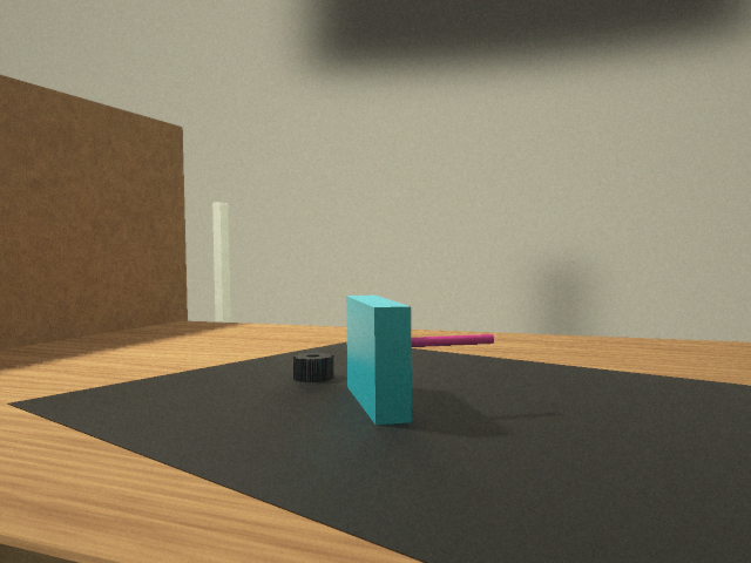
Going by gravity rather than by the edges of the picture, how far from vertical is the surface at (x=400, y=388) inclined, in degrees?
0
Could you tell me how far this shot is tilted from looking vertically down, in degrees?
87
